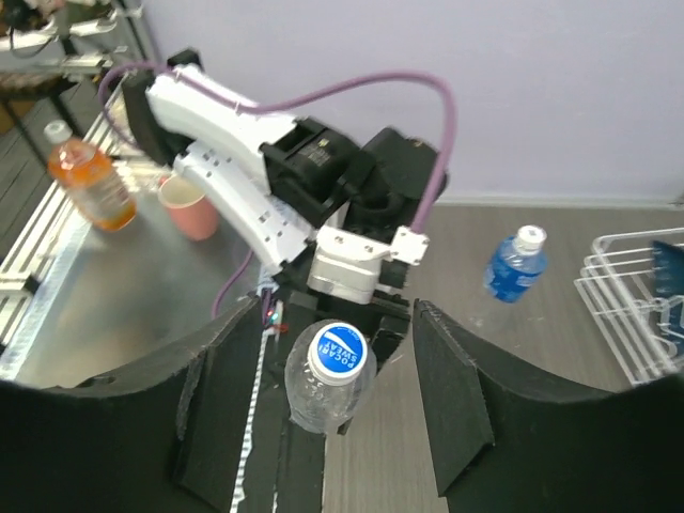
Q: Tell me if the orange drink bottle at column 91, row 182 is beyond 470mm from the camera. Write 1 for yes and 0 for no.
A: 1
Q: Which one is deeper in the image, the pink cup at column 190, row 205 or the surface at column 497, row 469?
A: The pink cup at column 190, row 205
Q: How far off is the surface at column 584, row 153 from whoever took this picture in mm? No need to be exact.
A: 783mm
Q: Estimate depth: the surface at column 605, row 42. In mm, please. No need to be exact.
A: 617mm
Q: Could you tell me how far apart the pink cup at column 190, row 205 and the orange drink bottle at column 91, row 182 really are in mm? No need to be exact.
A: 171mm
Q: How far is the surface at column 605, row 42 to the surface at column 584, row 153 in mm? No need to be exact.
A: 218mm
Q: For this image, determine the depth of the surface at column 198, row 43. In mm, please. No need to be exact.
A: 648mm
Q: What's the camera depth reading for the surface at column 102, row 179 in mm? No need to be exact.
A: 691mm
